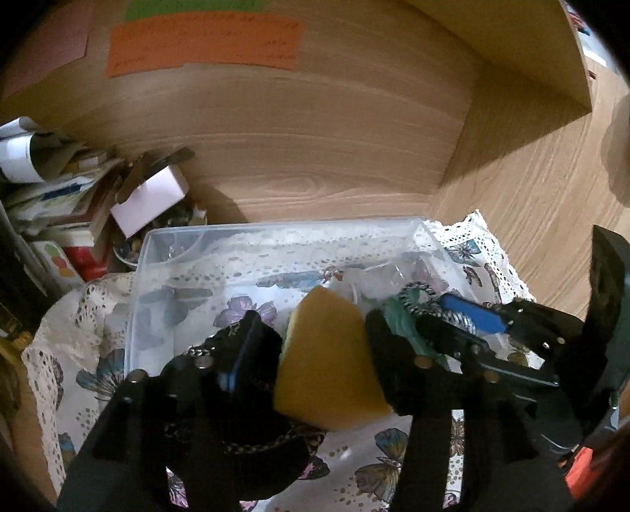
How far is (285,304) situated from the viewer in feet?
0.736

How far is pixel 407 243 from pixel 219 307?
0.670ft

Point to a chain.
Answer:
(199, 351)

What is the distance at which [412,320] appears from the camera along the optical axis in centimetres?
15.4

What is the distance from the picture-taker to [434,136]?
33.2cm

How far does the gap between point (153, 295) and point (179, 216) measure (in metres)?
0.084

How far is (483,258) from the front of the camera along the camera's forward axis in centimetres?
33.5

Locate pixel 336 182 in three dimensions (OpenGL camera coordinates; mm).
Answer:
(30, 102, -336)

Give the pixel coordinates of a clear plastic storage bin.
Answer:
(275,240)

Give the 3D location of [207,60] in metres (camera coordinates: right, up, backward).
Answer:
(-0.106, 0.191, -0.163)

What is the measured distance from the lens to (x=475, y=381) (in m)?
0.065

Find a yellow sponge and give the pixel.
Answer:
(327, 362)

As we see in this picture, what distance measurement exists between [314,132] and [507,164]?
1.004ft

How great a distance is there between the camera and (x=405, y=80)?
24.9cm

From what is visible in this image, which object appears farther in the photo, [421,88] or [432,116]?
[432,116]

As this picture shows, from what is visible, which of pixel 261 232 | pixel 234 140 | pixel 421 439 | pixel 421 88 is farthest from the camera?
pixel 421 88

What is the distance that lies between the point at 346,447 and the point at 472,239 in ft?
1.201

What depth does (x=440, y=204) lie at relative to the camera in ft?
1.381

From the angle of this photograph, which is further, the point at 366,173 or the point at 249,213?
the point at 366,173

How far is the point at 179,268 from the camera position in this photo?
197 millimetres
